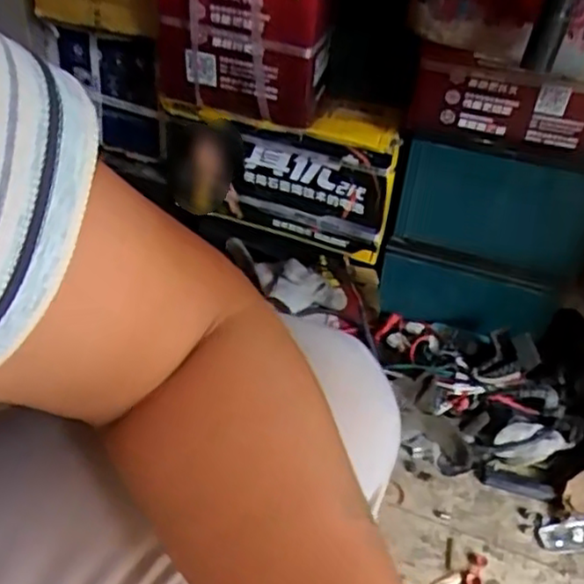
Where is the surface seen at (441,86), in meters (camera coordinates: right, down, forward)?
(0.148, -0.203, 0.701)

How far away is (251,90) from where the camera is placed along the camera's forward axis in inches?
31.33

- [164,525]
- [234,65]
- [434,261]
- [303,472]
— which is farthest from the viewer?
[434,261]

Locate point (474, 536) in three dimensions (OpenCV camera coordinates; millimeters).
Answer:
(203, 273, 795)

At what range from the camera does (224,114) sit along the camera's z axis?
2.740ft

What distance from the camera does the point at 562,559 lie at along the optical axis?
786mm

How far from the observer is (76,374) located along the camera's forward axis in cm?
27.5

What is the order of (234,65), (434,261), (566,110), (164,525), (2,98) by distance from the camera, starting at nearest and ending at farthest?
1. (2,98)
2. (164,525)
3. (566,110)
4. (234,65)
5. (434,261)

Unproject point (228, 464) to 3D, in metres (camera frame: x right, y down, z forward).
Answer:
(-0.024, 0.064, 0.258)

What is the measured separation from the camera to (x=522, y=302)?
34.99 inches

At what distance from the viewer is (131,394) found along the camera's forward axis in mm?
281

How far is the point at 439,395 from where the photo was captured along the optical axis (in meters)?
0.87

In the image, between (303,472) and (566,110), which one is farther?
(566,110)

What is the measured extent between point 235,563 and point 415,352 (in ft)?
2.35

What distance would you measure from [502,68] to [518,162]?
0.447 feet

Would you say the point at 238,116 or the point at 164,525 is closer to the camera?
the point at 164,525

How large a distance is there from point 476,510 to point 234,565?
625 mm

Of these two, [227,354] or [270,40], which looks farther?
[270,40]

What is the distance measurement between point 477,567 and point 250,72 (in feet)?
1.95

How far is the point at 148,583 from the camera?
0.35 m

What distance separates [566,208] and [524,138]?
166 mm

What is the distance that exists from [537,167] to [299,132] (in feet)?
0.89

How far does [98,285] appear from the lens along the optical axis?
0.842ft
